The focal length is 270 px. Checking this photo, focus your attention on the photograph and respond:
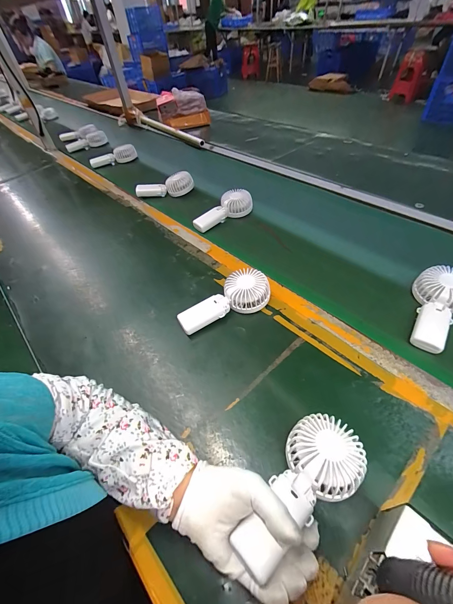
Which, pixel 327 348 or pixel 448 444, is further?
pixel 327 348

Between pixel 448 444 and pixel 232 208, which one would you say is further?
pixel 232 208

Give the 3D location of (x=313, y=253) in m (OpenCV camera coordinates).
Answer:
(0.204, -0.114, 0.624)

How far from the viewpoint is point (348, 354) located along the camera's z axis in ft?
1.45

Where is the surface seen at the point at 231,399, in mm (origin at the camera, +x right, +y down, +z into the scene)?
(7, 149, 406)

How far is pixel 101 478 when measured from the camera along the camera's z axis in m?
0.30

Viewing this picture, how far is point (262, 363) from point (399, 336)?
0.24 m

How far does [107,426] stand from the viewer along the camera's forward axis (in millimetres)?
318

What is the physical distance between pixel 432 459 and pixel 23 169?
5.076ft

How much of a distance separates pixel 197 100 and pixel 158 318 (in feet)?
3.88

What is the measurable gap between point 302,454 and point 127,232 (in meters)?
0.67

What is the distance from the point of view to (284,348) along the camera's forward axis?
1.494 ft

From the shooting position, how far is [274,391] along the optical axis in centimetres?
40.9

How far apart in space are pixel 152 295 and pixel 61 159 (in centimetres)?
89.4

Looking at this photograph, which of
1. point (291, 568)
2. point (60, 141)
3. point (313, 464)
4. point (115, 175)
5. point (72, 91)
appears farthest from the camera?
point (72, 91)

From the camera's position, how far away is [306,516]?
0.899 feet

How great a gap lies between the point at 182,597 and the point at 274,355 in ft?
1.00

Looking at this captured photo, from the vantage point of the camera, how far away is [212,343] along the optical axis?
1.551 ft

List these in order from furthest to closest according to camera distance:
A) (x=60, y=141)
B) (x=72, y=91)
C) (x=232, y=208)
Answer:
(x=72, y=91)
(x=60, y=141)
(x=232, y=208)

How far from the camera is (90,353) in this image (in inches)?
19.07

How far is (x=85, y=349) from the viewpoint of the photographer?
0.49m

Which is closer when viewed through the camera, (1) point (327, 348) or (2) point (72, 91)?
(1) point (327, 348)

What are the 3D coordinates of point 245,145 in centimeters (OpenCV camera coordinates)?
(8.0, -65.0, 110.9)
